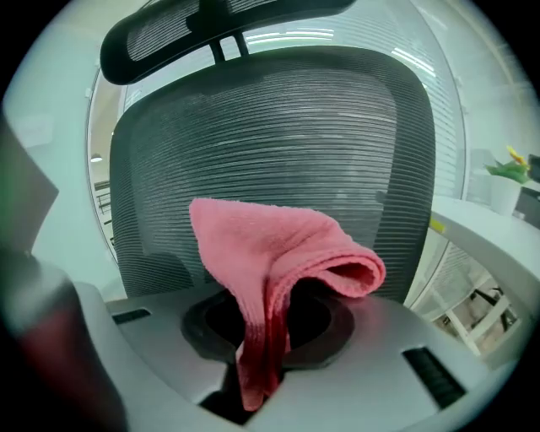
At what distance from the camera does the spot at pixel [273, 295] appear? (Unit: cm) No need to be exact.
That's 7 centimetres.
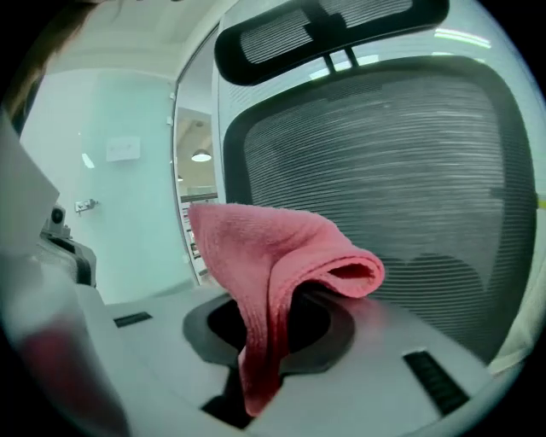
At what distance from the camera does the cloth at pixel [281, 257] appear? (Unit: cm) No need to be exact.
That's 8 centimetres.
